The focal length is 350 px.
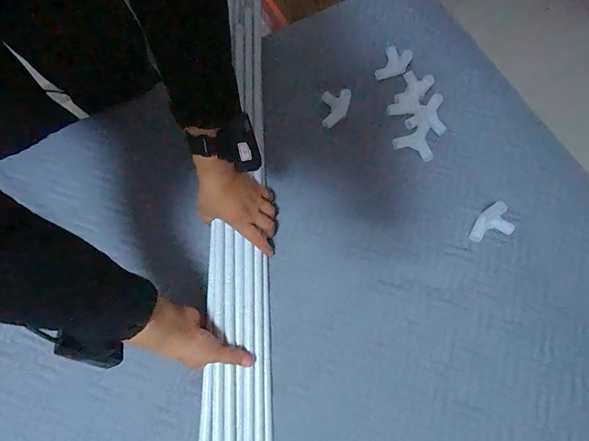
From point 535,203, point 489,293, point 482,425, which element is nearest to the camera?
point 482,425

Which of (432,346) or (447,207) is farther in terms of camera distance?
(447,207)

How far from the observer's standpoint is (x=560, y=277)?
55.5 centimetres

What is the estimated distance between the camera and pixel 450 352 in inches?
20.47

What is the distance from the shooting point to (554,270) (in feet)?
1.839

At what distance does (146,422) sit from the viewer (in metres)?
0.504

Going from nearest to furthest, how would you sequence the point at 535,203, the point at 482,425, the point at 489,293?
the point at 482,425, the point at 489,293, the point at 535,203

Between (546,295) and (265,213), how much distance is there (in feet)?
1.502

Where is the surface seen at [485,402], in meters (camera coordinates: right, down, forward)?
(0.273, 0.260, 0.502)

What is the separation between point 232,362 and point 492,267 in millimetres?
425

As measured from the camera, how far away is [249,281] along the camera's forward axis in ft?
1.751

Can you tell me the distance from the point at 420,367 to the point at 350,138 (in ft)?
1.314

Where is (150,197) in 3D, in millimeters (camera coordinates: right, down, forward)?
(-254, -41, 621)

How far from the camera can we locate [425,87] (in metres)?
0.624

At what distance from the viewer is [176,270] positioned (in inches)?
23.35

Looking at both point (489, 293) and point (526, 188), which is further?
point (526, 188)

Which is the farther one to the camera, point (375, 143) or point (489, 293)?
point (375, 143)

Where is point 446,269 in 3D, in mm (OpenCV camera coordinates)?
(245, 79, 566)

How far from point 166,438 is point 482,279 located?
1.731 feet

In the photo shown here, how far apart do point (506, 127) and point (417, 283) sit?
34.3cm

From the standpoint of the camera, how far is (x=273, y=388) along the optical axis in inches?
19.76

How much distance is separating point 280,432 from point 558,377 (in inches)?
16.40

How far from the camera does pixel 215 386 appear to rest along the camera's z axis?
1.581 feet
